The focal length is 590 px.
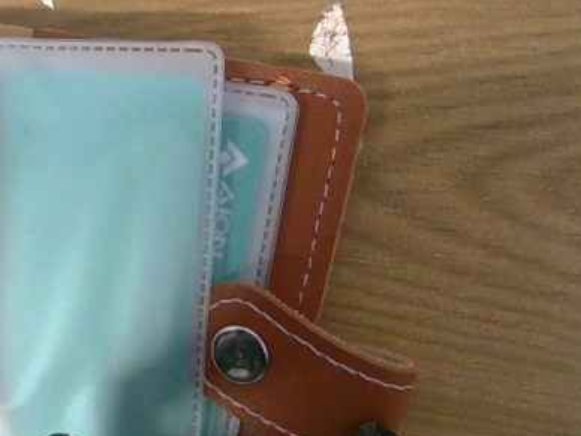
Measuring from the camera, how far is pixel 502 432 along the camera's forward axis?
9.7cm

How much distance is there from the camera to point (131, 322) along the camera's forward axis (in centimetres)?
9.3

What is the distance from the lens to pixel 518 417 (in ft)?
0.32

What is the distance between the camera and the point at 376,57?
3.81 inches

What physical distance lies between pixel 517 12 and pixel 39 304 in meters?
0.09

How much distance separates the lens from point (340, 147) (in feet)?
0.30

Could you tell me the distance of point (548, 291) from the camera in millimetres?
95

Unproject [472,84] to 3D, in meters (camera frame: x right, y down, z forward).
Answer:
(0.027, -0.020, 0.095)

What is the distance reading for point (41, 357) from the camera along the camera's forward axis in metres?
0.10

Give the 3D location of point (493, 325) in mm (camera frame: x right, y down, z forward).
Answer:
(32, 17, 96)

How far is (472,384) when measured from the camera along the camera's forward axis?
97 mm

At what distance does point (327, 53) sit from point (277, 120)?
0.051 ft

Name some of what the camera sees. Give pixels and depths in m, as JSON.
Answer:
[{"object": "snap strap", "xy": [313, 382], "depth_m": 0.090}]

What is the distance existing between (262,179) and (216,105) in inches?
0.52
